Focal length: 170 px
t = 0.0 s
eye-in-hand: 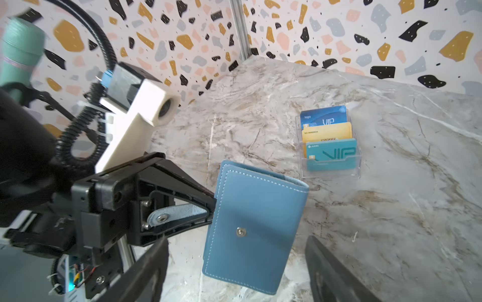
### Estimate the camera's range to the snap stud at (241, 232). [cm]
15.1 cm

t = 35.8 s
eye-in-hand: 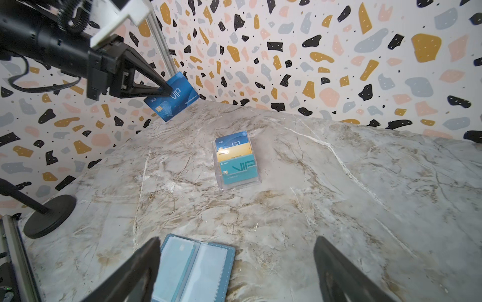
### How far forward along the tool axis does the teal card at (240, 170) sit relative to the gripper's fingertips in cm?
28.8 cm

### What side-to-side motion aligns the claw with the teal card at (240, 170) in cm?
1.1 cm to the right

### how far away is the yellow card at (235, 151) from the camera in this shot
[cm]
43.1 cm

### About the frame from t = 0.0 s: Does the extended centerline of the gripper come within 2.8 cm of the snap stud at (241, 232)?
no

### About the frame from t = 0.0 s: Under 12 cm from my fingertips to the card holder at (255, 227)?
yes

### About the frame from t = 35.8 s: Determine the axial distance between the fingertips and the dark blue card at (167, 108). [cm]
24.3 cm

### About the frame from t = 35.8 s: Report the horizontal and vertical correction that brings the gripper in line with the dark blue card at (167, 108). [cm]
12.3 cm to the left, then 1.2 cm up

